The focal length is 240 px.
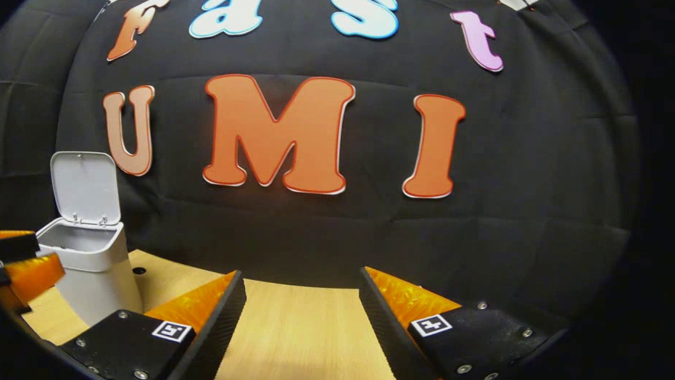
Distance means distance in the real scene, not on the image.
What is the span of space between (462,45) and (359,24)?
0.317m

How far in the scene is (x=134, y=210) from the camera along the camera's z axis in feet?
1.790

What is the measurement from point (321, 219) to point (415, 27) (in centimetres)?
64.7

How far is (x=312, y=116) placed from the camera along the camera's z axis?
49.2 centimetres

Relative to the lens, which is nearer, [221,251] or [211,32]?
[211,32]

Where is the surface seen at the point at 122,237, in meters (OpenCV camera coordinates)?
(-0.442, 0.132, 0.325)

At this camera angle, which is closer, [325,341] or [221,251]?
[325,341]

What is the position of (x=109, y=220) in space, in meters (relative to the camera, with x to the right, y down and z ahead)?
(-0.525, 0.101, 0.346)

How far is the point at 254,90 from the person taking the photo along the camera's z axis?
46.0cm

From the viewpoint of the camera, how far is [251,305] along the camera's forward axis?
55.2cm

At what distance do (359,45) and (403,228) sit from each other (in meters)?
0.540

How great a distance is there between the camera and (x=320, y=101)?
0.484 m

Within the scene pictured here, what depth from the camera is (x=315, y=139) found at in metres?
0.508

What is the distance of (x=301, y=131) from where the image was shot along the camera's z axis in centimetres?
49.9

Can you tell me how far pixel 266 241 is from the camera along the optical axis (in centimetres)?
59.3

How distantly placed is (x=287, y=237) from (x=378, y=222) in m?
0.240

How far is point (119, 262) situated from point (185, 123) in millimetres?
419

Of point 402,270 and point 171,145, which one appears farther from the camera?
point 402,270

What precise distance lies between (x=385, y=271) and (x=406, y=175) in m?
0.330

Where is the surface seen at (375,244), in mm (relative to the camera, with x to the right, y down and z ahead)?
(109, 167, 618)

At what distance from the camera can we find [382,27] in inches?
17.96
